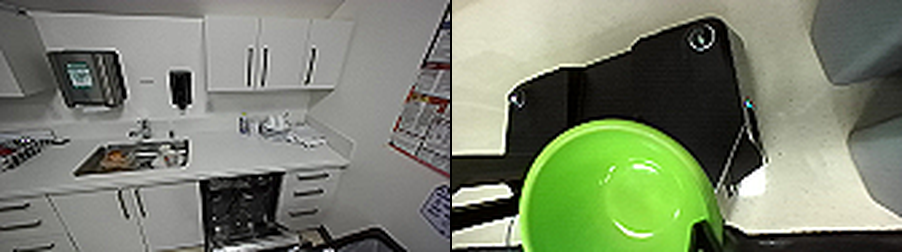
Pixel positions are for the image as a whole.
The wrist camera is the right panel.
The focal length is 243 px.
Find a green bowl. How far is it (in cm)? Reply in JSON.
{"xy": [616, 191], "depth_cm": 18.2}
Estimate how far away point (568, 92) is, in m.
0.62
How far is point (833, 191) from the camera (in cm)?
63.9
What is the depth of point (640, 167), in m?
0.18
